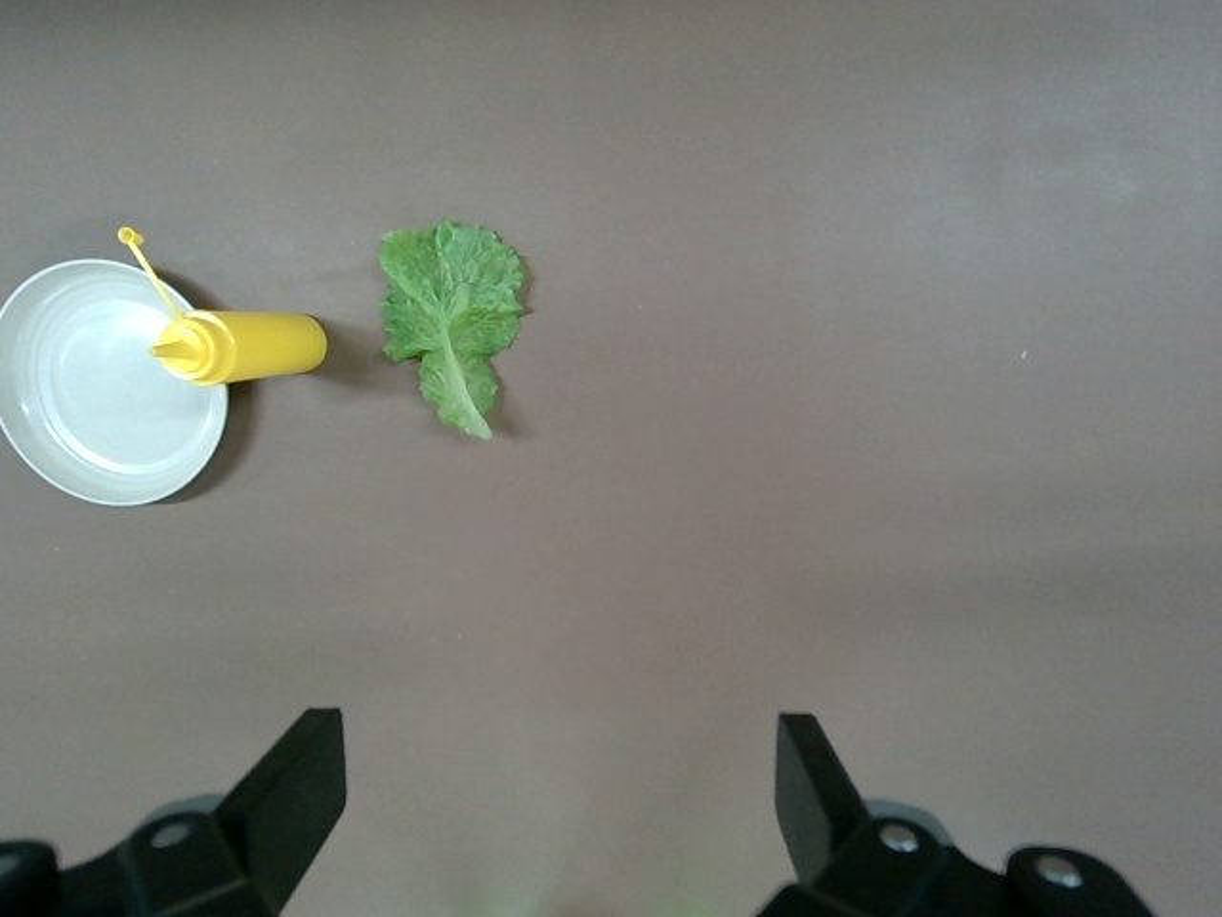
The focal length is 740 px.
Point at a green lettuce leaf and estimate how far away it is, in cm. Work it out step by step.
Position in the image: (451, 306)
Endpoints: (452, 222), (452, 425)
Span in the image = 425 - 222 = 203 px
True span ≈ 15.6 cm
Depth = focal length · true span / span in the image = 740 · 15.6 / 203 = 56.9 cm
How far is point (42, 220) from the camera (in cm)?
59.5
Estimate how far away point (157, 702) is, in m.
0.662
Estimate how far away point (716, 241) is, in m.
0.568
